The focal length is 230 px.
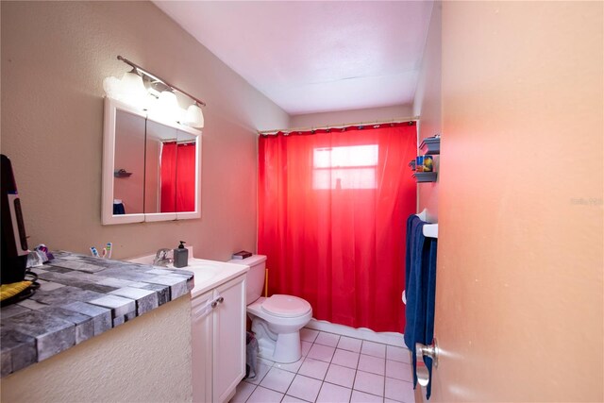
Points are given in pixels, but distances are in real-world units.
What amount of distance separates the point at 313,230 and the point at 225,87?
1.54 m

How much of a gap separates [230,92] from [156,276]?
182cm

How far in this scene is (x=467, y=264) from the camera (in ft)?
1.52

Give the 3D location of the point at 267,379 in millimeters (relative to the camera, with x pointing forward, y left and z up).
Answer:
(1732, 258, -1334)

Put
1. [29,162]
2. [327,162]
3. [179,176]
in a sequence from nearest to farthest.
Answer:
1. [29,162]
2. [179,176]
3. [327,162]

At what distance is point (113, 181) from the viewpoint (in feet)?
3.96

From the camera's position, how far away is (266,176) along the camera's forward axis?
2.47 meters

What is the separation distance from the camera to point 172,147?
5.10ft

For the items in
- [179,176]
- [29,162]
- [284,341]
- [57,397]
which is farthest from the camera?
[284,341]

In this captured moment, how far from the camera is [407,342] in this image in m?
1.12

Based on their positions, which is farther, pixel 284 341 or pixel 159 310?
pixel 284 341

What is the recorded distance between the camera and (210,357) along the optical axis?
1.26 metres

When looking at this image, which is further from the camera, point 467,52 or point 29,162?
point 29,162

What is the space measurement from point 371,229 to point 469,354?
1756 mm

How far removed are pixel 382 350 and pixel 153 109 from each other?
2.60 meters

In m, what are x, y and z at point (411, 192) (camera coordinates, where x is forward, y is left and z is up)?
(2.06, -0.97, 0.08)

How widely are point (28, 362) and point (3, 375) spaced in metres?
0.03

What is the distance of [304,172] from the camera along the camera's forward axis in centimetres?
238

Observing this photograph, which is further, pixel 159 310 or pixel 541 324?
pixel 159 310

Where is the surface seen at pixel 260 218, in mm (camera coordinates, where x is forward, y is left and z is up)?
(2486, 441, -182)

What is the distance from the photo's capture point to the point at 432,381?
76 centimetres

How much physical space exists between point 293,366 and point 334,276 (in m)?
0.82

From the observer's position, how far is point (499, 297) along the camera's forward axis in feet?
1.12
